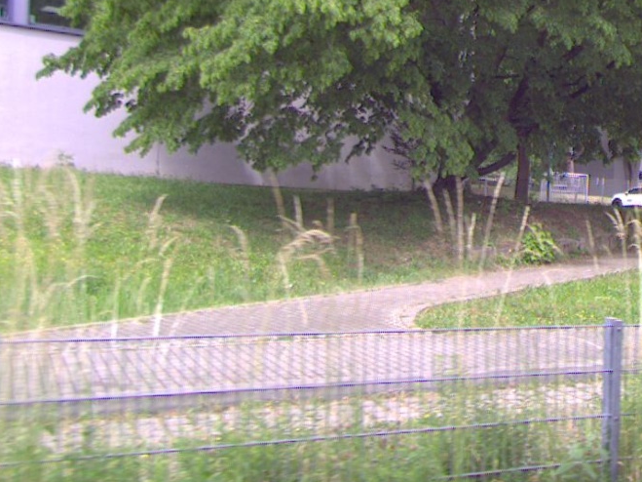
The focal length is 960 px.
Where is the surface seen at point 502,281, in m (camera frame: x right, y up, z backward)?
(2.38, -0.52, -12.51)

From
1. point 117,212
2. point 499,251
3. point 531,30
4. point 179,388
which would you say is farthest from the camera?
point 531,30

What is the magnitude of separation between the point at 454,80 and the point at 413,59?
34.2 inches

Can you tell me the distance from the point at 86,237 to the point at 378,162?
1489 cm

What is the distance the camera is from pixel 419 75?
14896 millimetres

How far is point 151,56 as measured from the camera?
14.6m

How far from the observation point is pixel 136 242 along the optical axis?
13814 mm

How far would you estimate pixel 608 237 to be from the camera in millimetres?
17804

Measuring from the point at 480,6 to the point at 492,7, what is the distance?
18 cm

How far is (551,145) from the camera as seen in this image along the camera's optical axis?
17239 millimetres

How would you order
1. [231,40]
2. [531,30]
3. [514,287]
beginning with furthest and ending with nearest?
1. [531,30]
2. [231,40]
3. [514,287]

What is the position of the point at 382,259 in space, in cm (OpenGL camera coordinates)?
(95, -26, -1470)

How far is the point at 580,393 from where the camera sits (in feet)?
25.0

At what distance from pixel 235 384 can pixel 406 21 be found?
6740 mm

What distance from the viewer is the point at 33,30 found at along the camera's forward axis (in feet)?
76.1

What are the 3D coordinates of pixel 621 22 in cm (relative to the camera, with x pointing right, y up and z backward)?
(501, 355, -1551)

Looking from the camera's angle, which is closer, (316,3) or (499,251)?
(316,3)

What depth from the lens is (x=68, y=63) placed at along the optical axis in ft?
67.5

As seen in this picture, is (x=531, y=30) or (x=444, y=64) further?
(x=531, y=30)

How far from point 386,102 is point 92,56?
23.5 feet

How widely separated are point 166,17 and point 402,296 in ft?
19.2

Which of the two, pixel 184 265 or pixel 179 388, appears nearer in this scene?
pixel 179 388

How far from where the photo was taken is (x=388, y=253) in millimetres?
14953
